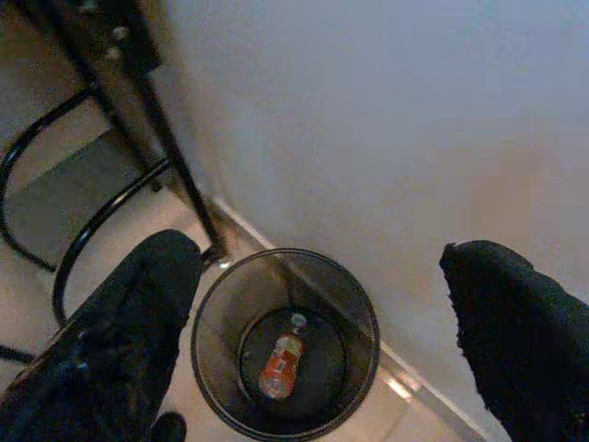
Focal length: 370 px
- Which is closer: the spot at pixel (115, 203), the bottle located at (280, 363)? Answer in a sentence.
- The spot at pixel (115, 203) and the bottle located at (280, 363) differ in depth, and the closer of them is the spot at pixel (115, 203).
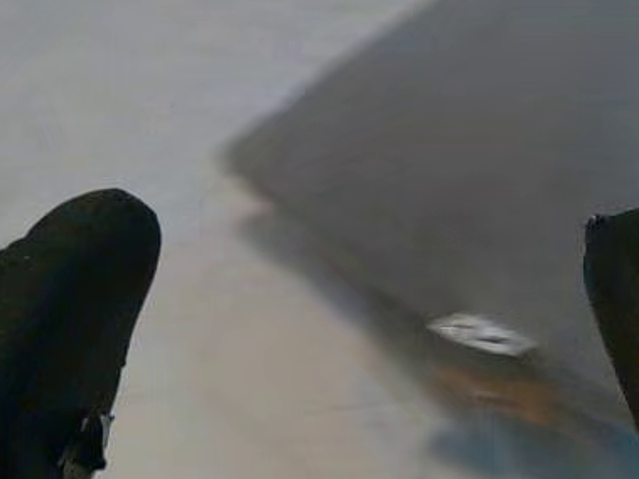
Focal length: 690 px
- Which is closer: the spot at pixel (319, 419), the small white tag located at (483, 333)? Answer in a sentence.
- The spot at pixel (319, 419) and the small white tag located at (483, 333) differ in depth, and the closer of them is the small white tag located at (483, 333).
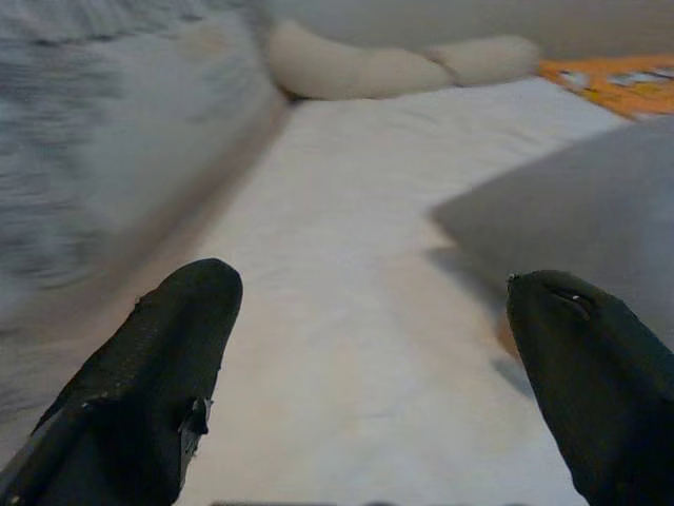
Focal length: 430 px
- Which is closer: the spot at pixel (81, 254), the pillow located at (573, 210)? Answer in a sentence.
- The spot at pixel (81, 254) and the pillow located at (573, 210) differ in depth, and the closer of them is the pillow located at (573, 210).
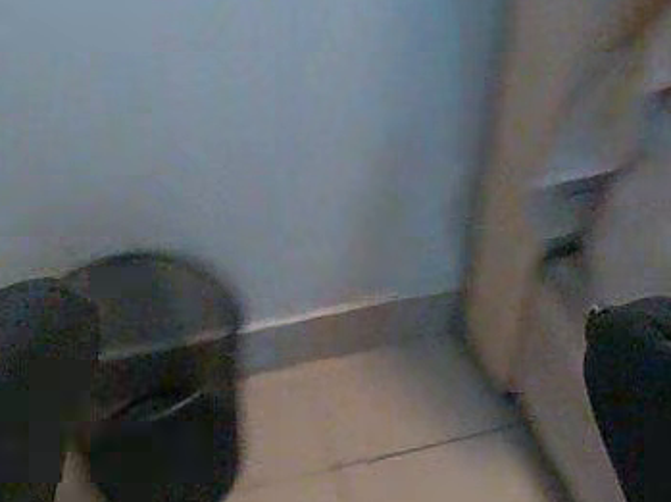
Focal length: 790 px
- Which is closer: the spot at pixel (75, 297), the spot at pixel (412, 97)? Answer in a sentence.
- The spot at pixel (75, 297) and the spot at pixel (412, 97) differ in depth, and the closer of them is the spot at pixel (75, 297).
